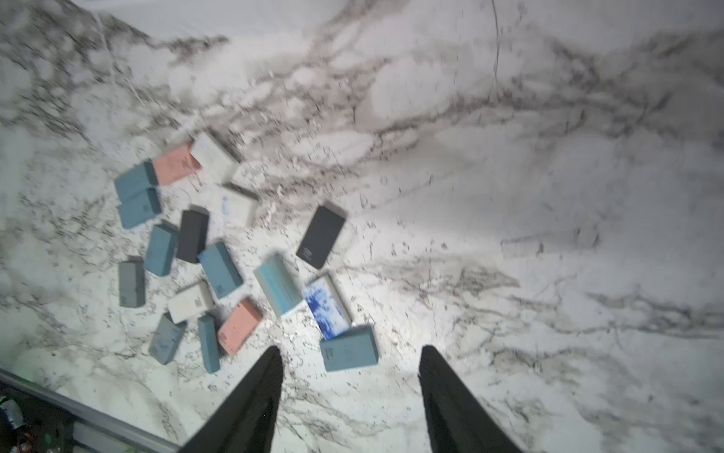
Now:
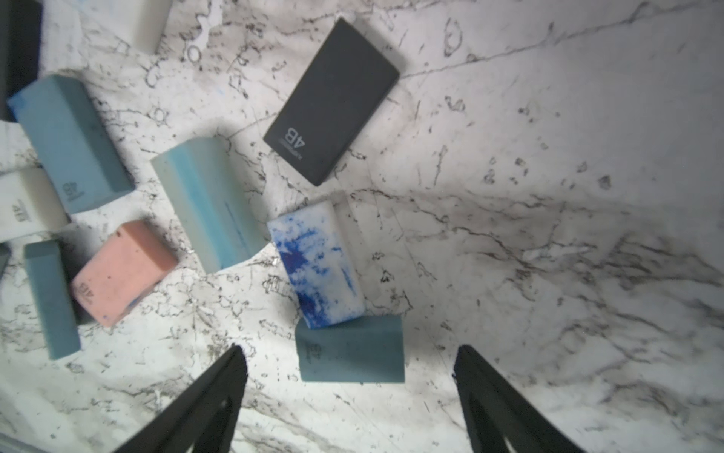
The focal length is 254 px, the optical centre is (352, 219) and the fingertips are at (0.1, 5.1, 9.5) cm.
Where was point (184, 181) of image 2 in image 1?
[265, 276]
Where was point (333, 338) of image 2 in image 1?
[337, 344]
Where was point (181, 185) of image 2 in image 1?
[265, 278]
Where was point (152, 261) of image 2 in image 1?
[252, 316]
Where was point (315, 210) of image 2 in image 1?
[320, 280]
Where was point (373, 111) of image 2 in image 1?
[338, 234]
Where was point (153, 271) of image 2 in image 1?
[253, 322]
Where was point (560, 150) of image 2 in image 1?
[420, 236]
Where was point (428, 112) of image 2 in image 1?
[361, 230]
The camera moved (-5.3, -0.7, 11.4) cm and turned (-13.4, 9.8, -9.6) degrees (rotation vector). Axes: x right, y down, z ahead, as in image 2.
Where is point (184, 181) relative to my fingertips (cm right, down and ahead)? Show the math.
Match in image 1: (265, 276)
Lens distortion: small
Without the rotation = (265, 276) rotated by (13.4, -9.8, 9.6) degrees = (211, 198)
Parallax in x = 211 - 184 = 27 px
Pixels from centre = 211 - 352 = -141 px
Depth = (focal length * move right - pixels from centre * move ahead) / parallax = (254 * (-5.3) - (-141) * 11.4) / 27 = (-1346.2 - (-1607.4)) / 27 = 261.2 / 27 = 9.7 cm
Right of the camera = (x - centre x) * depth / focal length = (184 - 352) * 9.7 / 254 = -6.4 cm
Down from the camera = (y - centre y) * depth / focal length = (181 - 219) * 9.7 / 254 = -1.5 cm
Offset = (right, down, depth) - fingertips = (-6.4, -1.5, 9.7) - (0.1, 5.1, 9.5) = (-6.5, -6.6, 0.2) cm
Between the fingers? no
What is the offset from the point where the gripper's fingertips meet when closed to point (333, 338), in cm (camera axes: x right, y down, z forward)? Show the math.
Match in image 1: (337, 344)
Lens distortion: small, but non-square pixels can throw off triangulation
Depth ~ 10.4 cm
Right of the camera ~ -0.8 cm
Down from the camera ~ 4.5 cm
Offset = (right, down, depth) - fingertips = (-0.8, 4.5, 10.4) - (0.1, 5.1, 9.5) = (-0.9, -0.6, 0.9) cm
Between the fingers? maybe
